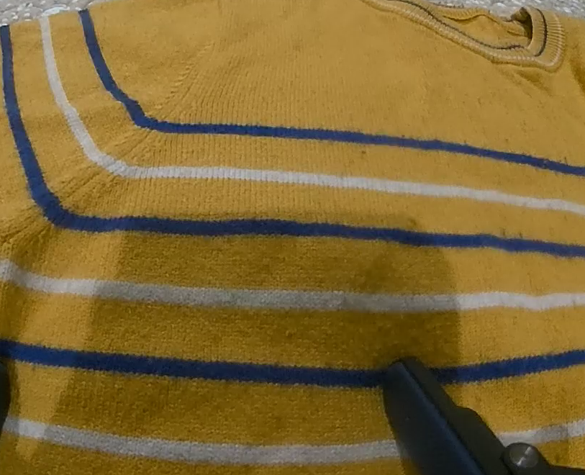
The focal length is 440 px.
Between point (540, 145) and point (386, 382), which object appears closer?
point (386, 382)

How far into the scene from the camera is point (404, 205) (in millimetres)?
138

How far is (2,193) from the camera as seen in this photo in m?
0.113

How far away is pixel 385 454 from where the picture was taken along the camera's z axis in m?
0.095

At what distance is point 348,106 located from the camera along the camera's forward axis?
0.164 m

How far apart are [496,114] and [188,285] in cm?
15.2

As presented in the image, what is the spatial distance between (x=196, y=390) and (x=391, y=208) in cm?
7.9

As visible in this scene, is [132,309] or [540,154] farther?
[540,154]

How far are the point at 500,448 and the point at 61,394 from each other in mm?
97

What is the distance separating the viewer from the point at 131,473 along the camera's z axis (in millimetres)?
83

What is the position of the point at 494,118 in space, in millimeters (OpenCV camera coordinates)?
(91, -50, 176)

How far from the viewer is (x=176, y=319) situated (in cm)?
10.5

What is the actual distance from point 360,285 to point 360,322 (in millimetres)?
11

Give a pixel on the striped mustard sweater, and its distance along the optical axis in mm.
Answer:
[276,217], 127 mm

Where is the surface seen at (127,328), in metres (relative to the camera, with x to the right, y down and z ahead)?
(-0.040, 0.023, 0.101)

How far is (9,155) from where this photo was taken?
0.125 m

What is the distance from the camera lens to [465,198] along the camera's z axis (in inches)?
5.68

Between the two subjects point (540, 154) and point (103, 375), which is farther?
point (540, 154)
